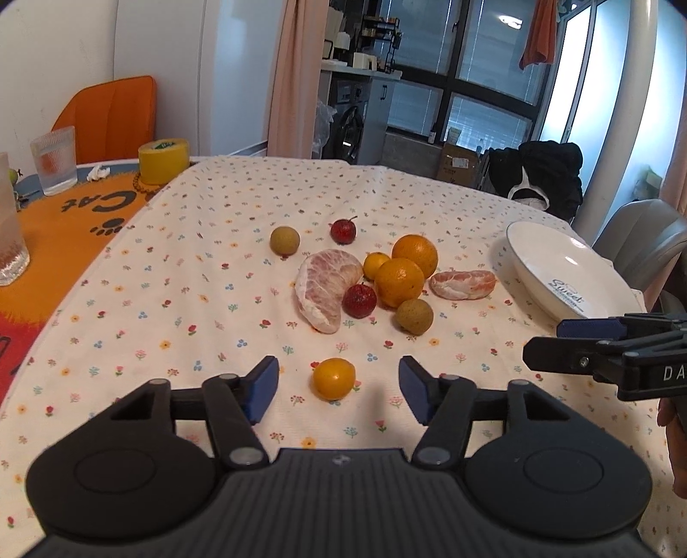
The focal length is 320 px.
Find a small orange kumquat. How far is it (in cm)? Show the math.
Pixel: (334, 379)
Endpoints: (311, 379), (355, 379)
Size in pixels = 355 − 311 = 44 px
Real size ≈ 2.6 cm
Depth = focal length × real size ÷ size in pixels = 320 × 2.6 ÷ 44 = 18.9 cm
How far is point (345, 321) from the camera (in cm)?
23.6
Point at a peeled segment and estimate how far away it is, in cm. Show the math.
Pixel: (463, 284)
Endpoints: (462, 271), (462, 300)
Size in pixels = 300 − 271 = 29 px
Real size ≈ 2.5 cm
Depth = focal length × real size ÷ size in pixels = 320 × 2.5 ÷ 29 = 27.6 cm
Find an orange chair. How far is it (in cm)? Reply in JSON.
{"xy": [112, 116], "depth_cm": 71.8}
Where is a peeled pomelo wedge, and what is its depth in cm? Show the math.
Pixel: (325, 286)
Endpoints: (296, 276), (343, 296)
Size in pixels = √((343 − 296)² + (296 − 276)²) = 51 px
Real size ≈ 3.9 cm
Depth = focal length × real size ÷ size in pixels = 320 × 3.9 ÷ 51 = 24.5 cm
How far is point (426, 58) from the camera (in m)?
2.18
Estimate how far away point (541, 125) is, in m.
1.96
